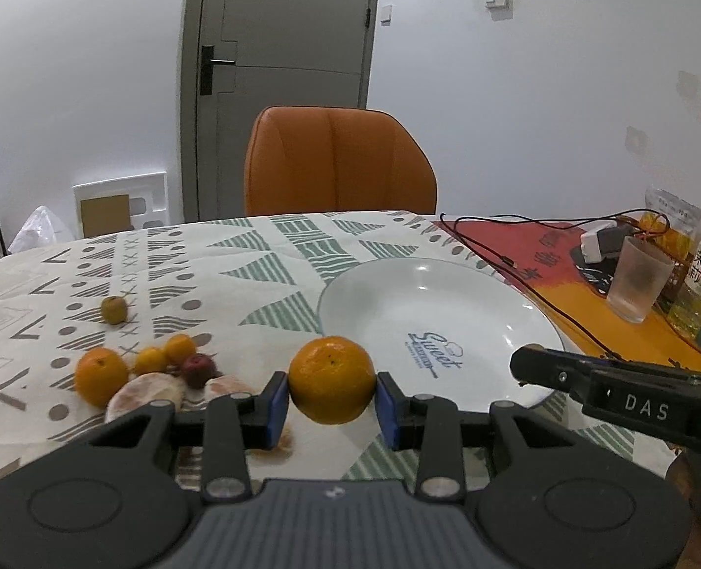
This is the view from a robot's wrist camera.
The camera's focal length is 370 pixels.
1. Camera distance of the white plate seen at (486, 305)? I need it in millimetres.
339 mm
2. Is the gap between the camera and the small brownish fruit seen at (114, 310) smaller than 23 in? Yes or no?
yes
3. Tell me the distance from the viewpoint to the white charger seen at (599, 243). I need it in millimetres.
528 mm
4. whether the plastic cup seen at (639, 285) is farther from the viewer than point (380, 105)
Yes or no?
no
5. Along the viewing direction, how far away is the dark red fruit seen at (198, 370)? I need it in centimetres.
23.2 cm
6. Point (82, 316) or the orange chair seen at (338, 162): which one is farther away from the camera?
the orange chair seen at (338, 162)
